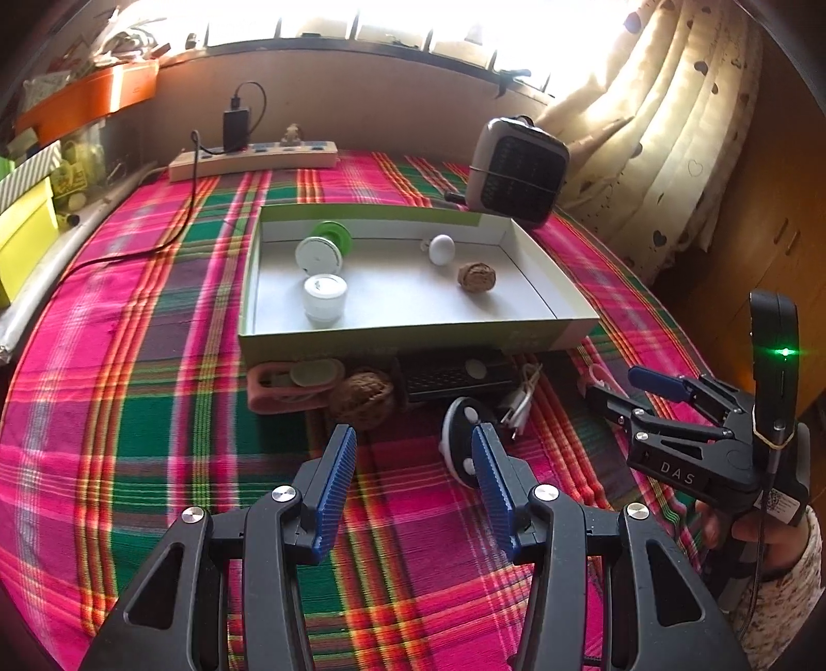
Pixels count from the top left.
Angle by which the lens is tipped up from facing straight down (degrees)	45
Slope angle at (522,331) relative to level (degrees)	89
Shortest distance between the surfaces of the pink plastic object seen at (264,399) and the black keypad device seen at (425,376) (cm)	2.8
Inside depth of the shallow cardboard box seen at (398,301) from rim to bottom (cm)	3.4
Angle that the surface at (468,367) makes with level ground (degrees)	3
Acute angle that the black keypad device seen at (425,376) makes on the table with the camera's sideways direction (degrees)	15
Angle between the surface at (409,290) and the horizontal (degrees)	0
